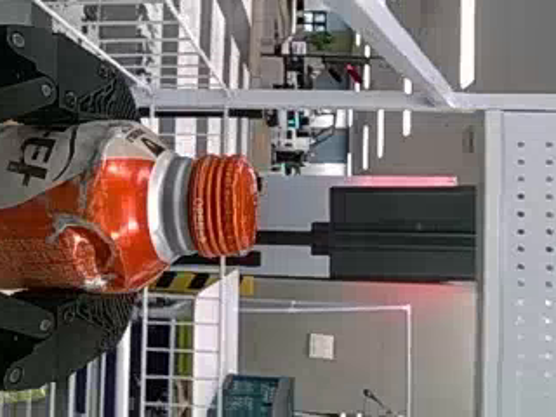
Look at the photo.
Of the surface at x=339, y=341 and the surface at x=522, y=225, the shallower in depth is the surface at x=522, y=225.
In this image, the depth of the surface at x=483, y=106 is roughly 0.35 meters.
The range from the camera to the surface at x=473, y=70 is 3.47 meters.
In this image, the depth of the surface at x=353, y=249 is roughly 1.27 meters.
Seen from the camera, the surface at x=403, y=270 lies at a depth of 1.30 meters.
The surface at x=506, y=355 lies at roughly 0.34 meters from the camera.
Measured point to point, the surface at x=353, y=249 and the surface at x=483, y=106 are 0.95 meters apart.
